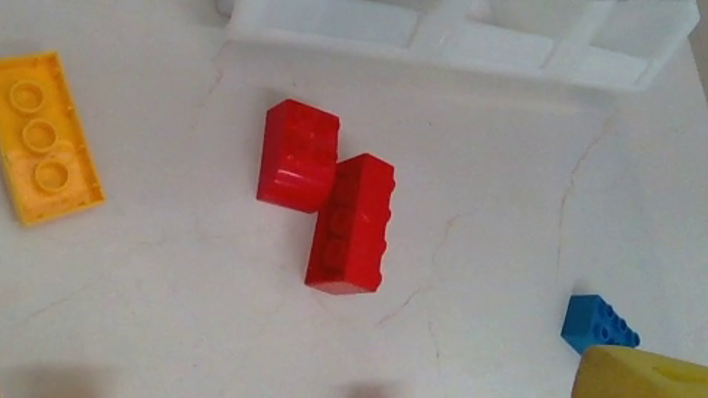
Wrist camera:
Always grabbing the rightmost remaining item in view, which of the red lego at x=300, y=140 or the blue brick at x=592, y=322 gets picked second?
the red lego
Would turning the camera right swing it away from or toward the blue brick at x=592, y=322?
toward
